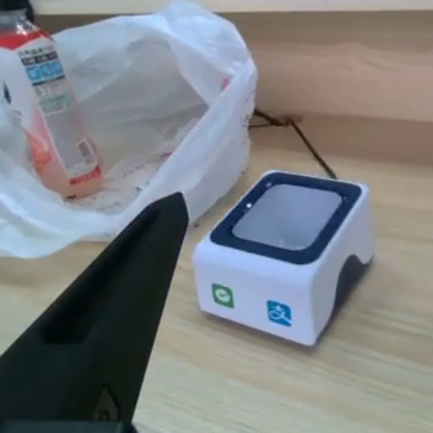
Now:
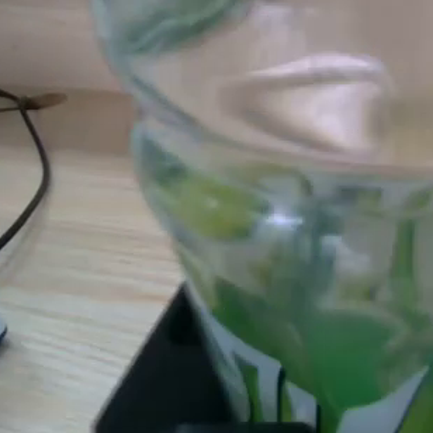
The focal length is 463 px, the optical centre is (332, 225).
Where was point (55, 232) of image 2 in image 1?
hidden
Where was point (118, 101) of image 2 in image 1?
[347, 121]
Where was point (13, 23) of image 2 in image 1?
[271, 64]
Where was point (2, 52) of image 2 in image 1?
hidden
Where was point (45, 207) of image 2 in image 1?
hidden
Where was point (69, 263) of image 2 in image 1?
[380, 222]
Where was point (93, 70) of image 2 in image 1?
[324, 99]
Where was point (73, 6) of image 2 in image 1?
[323, 52]
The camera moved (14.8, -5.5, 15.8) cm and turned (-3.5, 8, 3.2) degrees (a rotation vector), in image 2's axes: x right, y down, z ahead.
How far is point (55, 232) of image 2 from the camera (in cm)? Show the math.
Same point in image 1: hidden, so can't triangulate
Depth by eye ≈ 31.5 cm
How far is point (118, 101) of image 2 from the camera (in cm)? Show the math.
Same point in image 1: (347, 121)
Lens distortion: small
Without the rotation = (347, 121) rotated by (3.5, -8, -3.2) degrees = (275, 91)
Disparity in x = 275 - 118 = 157 px
Pixels from centre = 275 - 332 = -57 px
Depth = (focal length × move right - pixels from centre × move ahead) / disparity = (463 × 14.8 - (-57) × 15.8) / 157 = (6852.4 - (-900.6)) / 157 = 7753 / 157 = 49.4 cm
